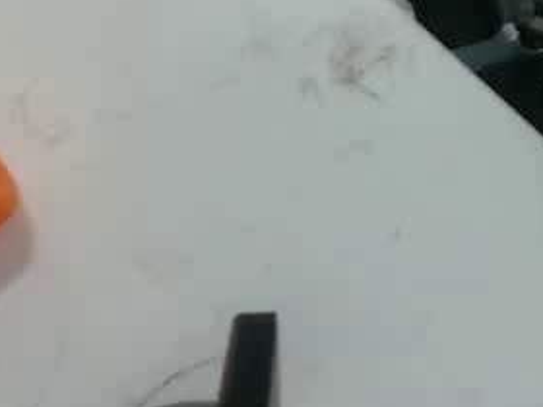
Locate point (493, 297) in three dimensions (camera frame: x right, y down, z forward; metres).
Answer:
(0.091, 0.039, 0.478)

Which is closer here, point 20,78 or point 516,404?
point 516,404

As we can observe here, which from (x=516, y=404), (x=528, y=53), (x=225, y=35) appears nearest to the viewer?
(x=516, y=404)

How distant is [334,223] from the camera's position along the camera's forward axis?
1.632 feet

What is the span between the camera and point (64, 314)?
516 mm

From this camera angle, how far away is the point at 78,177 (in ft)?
1.73

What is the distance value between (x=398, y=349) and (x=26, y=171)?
18.5 centimetres

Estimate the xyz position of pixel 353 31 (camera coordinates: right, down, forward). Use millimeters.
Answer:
(36, -76, 510)

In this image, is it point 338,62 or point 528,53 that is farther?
point 528,53

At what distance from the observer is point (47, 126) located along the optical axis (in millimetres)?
534

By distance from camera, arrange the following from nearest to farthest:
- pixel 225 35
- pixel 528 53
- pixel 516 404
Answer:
pixel 516 404, pixel 225 35, pixel 528 53

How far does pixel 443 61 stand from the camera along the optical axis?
0.50 metres

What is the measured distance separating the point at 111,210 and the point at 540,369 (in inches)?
7.68

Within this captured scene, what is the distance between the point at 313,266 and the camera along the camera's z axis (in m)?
0.50

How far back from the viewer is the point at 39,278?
522mm

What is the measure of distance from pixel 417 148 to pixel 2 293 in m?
0.19

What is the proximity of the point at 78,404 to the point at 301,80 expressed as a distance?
16.8cm

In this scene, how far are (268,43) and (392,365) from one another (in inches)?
5.94

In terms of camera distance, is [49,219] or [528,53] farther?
[528,53]

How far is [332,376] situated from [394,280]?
47mm

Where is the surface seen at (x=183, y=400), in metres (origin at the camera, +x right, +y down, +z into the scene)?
(-0.036, 0.082, 0.497)

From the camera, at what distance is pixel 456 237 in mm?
485

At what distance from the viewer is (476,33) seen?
0.94m
